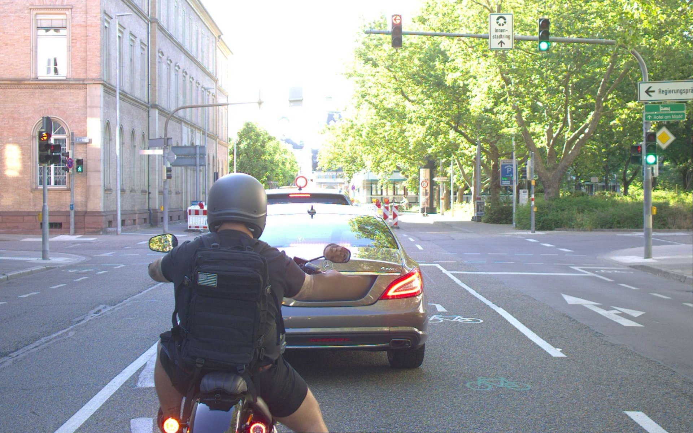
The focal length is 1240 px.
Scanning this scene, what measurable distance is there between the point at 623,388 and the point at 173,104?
55085mm

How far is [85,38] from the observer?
48312mm

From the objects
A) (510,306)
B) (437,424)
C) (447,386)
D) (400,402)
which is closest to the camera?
(437,424)

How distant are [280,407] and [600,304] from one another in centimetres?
1336

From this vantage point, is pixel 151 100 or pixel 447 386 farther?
pixel 151 100

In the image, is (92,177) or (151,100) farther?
(151,100)

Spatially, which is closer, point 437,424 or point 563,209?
point 437,424

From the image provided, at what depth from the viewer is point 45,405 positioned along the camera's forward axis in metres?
9.14

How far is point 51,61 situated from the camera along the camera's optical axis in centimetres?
4863

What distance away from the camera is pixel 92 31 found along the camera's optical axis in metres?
48.3

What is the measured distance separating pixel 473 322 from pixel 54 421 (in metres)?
7.48

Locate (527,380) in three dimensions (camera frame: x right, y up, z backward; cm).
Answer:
(156, -141, -1047)

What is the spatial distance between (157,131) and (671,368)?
50.2 meters

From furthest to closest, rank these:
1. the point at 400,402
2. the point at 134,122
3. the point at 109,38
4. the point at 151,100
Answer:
the point at 151,100 → the point at 134,122 → the point at 109,38 → the point at 400,402

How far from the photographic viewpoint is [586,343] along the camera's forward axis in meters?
13.0

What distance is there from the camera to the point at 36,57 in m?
48.3

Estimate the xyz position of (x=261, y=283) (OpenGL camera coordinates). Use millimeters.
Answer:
(-322, -277, -4837)

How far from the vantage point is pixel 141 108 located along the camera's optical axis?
55.4m

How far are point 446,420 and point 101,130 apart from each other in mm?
41385

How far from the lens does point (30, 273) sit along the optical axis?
24986 mm

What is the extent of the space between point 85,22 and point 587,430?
140ft

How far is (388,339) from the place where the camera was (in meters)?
9.63

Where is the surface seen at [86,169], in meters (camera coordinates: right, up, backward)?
(-10.05, 1.64, -48.20)
